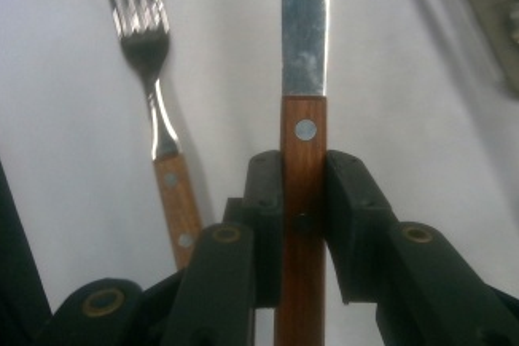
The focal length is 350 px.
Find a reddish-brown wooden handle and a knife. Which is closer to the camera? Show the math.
Reddish-brown wooden handle: pixel (182, 214), depth ≈ 15.3 cm
Knife: pixel (301, 134), depth ≈ 8.5 cm
Comparison: 8.5 < 15.3
Closer: knife
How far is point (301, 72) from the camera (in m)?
0.085
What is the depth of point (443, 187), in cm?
16.5
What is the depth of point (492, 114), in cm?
17.0
